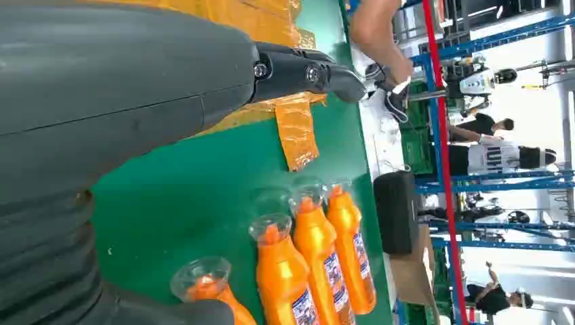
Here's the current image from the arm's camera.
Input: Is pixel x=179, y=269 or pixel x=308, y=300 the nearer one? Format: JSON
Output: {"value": "pixel x=179, y=269"}
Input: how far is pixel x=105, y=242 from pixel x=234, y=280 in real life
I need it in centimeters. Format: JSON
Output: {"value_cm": 16.0}
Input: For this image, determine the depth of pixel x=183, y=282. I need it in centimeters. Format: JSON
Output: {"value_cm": 28.3}
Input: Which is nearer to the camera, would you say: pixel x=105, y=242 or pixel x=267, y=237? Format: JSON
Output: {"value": "pixel x=105, y=242"}
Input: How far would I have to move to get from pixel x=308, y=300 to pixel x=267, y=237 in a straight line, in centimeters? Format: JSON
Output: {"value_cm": 10.8}
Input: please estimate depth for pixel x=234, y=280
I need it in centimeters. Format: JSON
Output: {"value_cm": 35.1}
